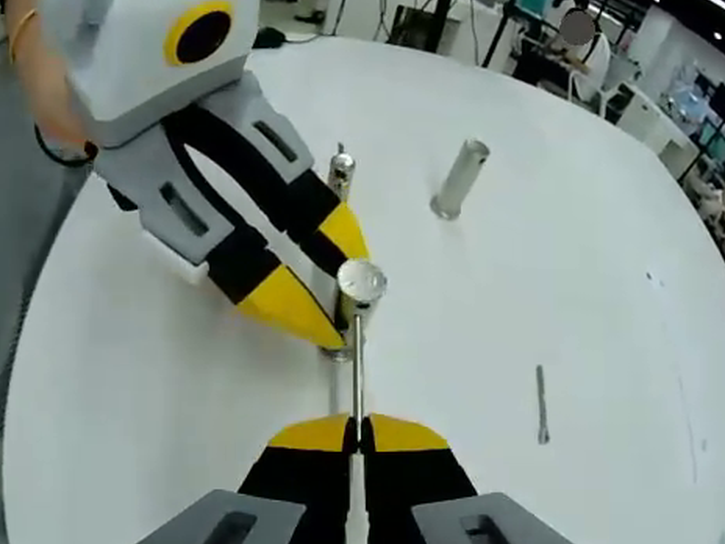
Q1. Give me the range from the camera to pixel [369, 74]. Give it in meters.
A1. 0.39 m

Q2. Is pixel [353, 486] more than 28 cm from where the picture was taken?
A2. no

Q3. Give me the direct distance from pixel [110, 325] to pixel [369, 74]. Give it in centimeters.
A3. 41 cm

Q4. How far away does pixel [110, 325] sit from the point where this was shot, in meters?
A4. 0.15 m

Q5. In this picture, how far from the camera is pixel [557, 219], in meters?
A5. 0.29 m

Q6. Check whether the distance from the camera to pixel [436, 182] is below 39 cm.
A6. yes

